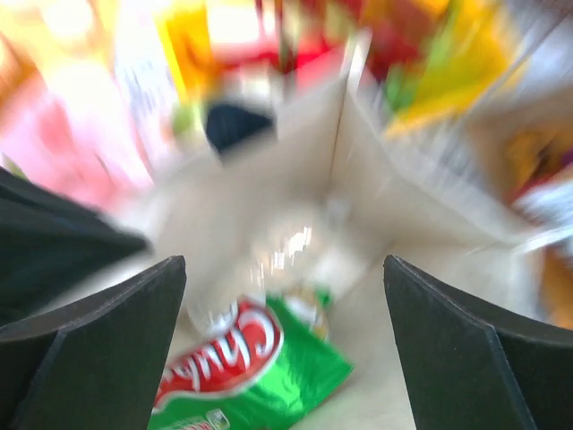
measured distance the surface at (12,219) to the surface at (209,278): 195 millimetres
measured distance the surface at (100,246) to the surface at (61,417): 139 millimetres
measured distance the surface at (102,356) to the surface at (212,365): 218 millimetres
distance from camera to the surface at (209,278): 328 millimetres
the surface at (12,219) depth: 146 millimetres
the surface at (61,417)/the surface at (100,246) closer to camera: The surface at (61,417)
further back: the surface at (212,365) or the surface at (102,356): The surface at (212,365)
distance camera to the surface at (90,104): 406 millimetres
